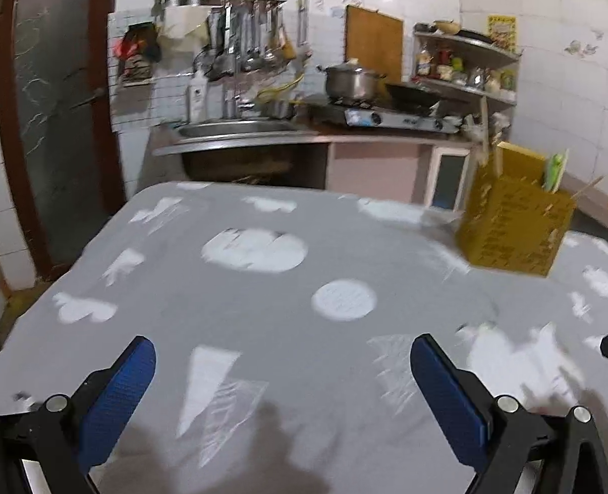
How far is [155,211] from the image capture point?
417mm

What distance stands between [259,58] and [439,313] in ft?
4.518

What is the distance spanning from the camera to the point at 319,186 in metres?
1.226

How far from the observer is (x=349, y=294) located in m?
0.307

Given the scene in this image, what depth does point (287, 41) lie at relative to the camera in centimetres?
128.2

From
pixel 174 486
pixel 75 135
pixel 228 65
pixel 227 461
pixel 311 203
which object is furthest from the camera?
pixel 75 135

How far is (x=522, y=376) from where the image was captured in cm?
21.7

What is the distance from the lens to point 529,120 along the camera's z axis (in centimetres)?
151.0

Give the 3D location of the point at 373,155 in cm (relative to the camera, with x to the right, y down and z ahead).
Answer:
(29.3, -38.3, 125.0)

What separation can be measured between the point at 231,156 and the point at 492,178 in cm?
87.5

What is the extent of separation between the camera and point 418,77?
1.717 meters

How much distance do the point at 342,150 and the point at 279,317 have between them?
99.8cm

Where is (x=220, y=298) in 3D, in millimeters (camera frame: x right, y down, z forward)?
(-78, 48, 284)

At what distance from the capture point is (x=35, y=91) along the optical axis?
35.23 inches

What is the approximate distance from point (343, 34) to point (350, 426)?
181.3 cm

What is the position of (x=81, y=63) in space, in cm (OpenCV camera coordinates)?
(-98.2, -84.4, 95.9)

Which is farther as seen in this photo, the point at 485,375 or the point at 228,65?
the point at 228,65

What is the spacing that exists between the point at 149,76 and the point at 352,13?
1145 mm

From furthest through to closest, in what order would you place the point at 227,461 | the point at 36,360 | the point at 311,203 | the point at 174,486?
the point at 311,203, the point at 36,360, the point at 227,461, the point at 174,486

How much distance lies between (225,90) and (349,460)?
1.504m

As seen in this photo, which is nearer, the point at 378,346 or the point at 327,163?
the point at 378,346

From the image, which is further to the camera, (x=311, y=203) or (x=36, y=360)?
(x=311, y=203)

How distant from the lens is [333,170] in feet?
3.884
